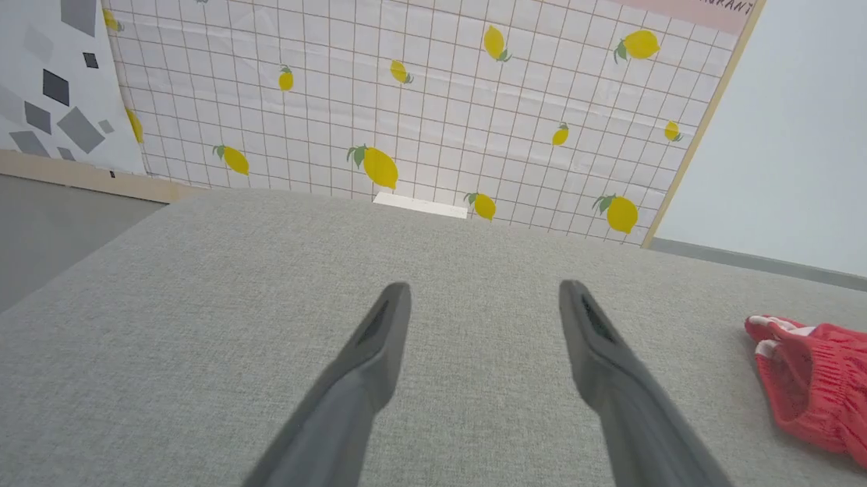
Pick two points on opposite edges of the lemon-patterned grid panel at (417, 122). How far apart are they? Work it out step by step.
Physical span ≈ 125.4 cm
Endpoints: (141, 122), (707, 122)
Span in pixels = 707 - 141 = 566 px
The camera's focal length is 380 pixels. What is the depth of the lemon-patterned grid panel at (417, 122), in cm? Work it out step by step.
Distance = focal length · physical span / span in pixels = 380 · 125.4 / 566 = 84.2 cm
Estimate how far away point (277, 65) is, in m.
0.765
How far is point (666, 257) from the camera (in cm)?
41.9
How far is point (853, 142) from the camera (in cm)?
94.8
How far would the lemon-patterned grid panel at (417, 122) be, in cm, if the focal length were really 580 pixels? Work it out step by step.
Distance = focal length · physical span / span in pixels = 580 · 125.4 / 566 = 128.5 cm
